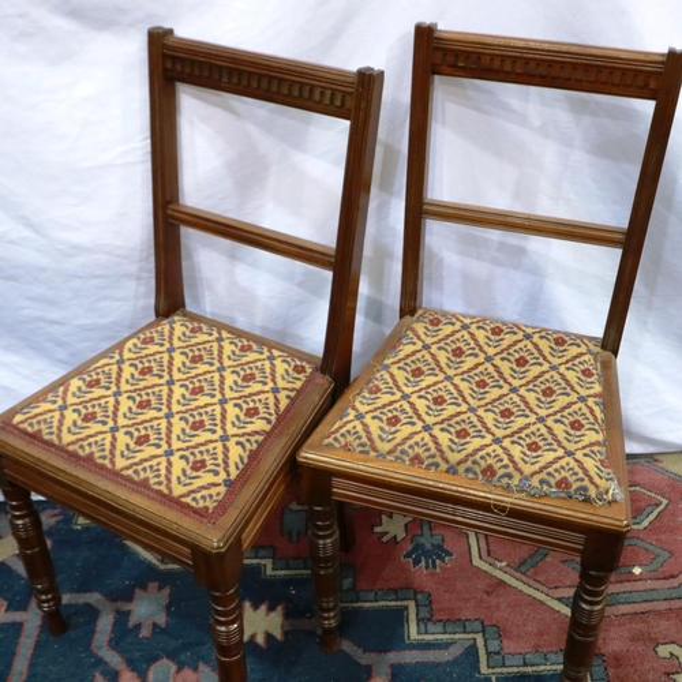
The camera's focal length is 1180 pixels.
Input: Can I get the width of the chair backrest at x=285, y=93, in cm? Tell me briefly.
Output: About 37 cm across.
Input: Measure how far the chair seat at x=486, y=408 and the chair backrest at x=285, y=93 are from each other. Report lengths in cm. Tell me briefly.
Output: Straight line: 54 cm.
Input: In the real world which is larger: the carved top rail at x=549, y=64 or the chair backrest at x=285, y=93? Answer in a sentence.
Output: That would be the chair backrest.
Input: How far from the camera would you say the carved top rail at x=549, y=64 is, in cm? Tell me briefly.
Output: 175 cm or so.
